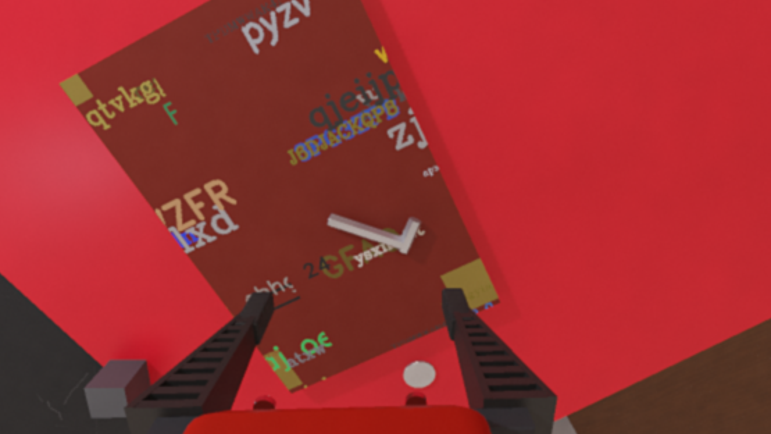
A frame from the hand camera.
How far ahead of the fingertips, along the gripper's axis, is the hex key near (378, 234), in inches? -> 1.9in
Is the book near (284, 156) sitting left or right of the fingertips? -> Left
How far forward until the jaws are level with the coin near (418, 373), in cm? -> 6.3cm
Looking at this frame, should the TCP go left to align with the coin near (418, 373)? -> No
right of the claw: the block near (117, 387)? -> No
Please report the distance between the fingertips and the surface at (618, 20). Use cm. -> 17.9cm
